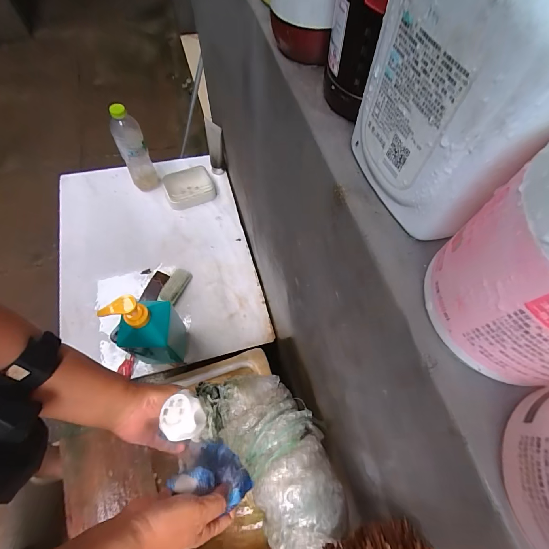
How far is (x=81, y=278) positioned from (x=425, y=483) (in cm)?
79.5

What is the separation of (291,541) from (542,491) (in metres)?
0.218

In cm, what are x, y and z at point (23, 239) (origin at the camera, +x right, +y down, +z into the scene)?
(-98.5, -13.7, 119.3)

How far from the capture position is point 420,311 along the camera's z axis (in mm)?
151

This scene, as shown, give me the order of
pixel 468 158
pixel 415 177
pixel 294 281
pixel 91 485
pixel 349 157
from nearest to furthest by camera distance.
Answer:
1. pixel 468 158
2. pixel 415 177
3. pixel 349 157
4. pixel 294 281
5. pixel 91 485

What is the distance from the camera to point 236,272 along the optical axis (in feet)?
2.512

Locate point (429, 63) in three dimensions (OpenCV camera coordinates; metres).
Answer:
(0.059, -0.080, 0.116)

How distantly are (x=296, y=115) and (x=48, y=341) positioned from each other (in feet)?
1.125

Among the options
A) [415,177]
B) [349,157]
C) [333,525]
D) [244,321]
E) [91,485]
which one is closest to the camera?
[415,177]

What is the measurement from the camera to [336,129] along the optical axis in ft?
0.693

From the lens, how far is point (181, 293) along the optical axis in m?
0.732

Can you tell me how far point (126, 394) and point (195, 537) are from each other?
172mm

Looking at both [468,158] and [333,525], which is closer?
[468,158]

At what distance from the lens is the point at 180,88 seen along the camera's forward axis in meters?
1.599

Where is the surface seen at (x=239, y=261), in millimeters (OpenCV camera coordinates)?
(-90, -34, 778)

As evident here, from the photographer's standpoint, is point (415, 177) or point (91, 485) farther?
point (91, 485)

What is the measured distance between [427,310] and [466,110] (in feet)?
0.285

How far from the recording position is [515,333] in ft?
0.350

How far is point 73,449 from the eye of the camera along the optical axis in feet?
1.704

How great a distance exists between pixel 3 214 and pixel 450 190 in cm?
160.4

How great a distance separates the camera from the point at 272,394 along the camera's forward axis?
31.3 cm

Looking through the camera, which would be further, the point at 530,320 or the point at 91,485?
the point at 91,485

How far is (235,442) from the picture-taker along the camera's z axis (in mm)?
301
